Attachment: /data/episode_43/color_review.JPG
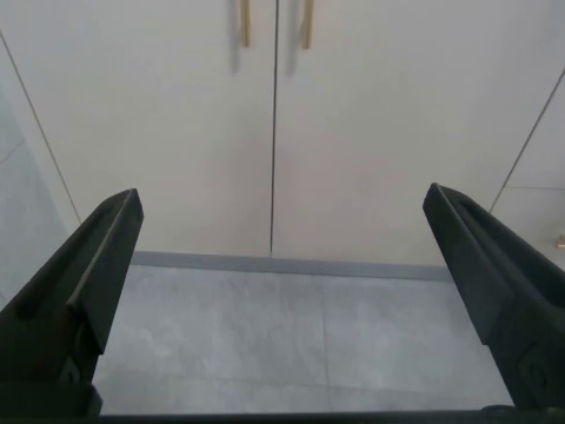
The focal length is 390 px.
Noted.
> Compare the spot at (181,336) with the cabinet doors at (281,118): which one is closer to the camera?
the cabinet doors at (281,118)
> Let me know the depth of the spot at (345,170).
~27.1 inches
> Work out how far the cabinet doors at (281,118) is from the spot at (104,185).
~14.3 inches
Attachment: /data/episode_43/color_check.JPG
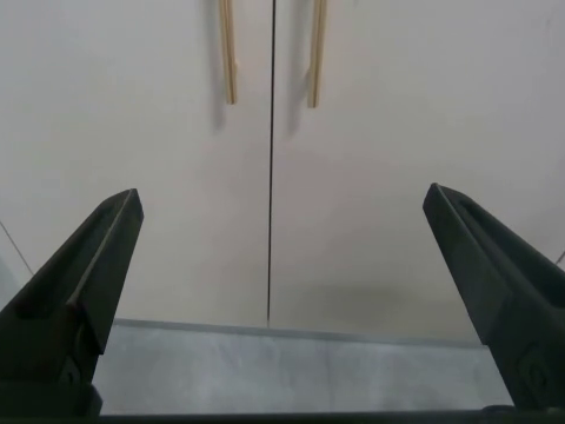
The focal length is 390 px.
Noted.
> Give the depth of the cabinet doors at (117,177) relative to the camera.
~18.0 inches
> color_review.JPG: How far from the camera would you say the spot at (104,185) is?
~27.8 inches
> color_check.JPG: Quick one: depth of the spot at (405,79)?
~14.9 inches
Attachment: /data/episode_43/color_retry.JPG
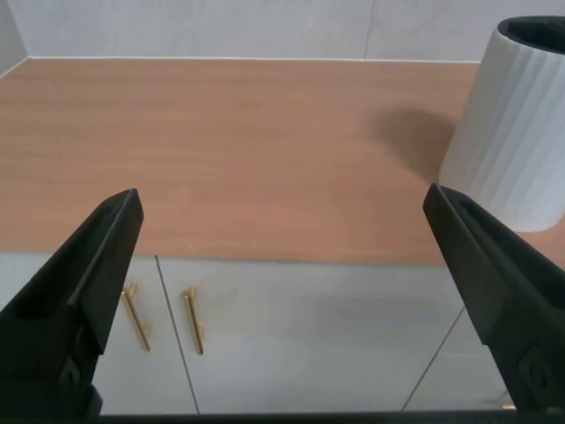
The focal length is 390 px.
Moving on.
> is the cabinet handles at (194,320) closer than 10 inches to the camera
no
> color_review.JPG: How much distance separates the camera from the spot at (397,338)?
~33.6 inches
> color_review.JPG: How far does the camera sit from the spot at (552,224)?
~30.9 inches
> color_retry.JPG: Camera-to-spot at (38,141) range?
~22.5 inches
